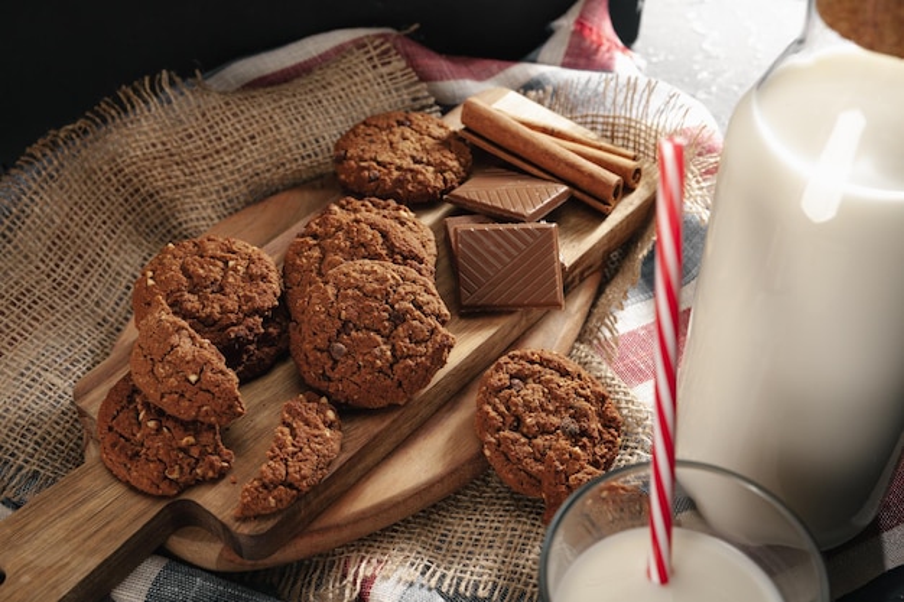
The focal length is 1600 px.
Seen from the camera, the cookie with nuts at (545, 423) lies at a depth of 60.4 centimetres.
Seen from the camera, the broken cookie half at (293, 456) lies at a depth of 59.4 centimetres.
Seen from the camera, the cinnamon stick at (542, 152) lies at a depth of 71.1 centimetres.
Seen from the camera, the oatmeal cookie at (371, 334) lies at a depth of 61.0 centimetres.
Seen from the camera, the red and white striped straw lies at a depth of 46.9 centimetres.
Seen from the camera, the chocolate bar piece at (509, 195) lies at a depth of 68.9 centimetres.
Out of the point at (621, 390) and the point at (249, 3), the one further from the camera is the point at (249, 3).
